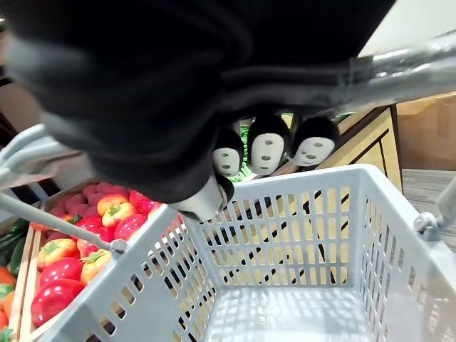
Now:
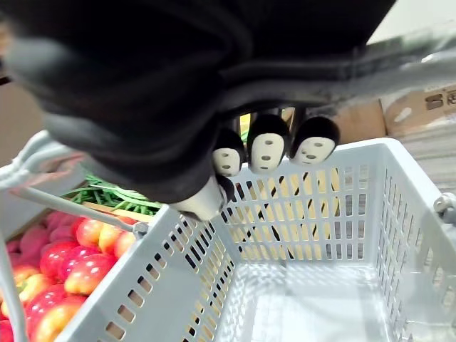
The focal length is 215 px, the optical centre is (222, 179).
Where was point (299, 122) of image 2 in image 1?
on the gripper
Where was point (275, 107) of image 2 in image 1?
on the gripper
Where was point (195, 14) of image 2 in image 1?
on the gripper
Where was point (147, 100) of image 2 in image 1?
on the gripper
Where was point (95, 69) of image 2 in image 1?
on the gripper
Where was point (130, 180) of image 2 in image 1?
on the gripper
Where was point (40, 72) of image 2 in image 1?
on the gripper
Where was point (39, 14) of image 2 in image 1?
on the gripper
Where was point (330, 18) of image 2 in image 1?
on the gripper
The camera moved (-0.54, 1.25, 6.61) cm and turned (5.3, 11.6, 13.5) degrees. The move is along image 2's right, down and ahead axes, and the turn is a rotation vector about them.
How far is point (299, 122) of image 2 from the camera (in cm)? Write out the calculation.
Same point in image 1: it moves with the camera, so can't triangulate
Depth by eye: about 8.7 cm
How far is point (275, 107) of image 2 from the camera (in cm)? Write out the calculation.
Same point in image 1: it moves with the camera, so can't triangulate
Depth by eye: about 7.4 cm
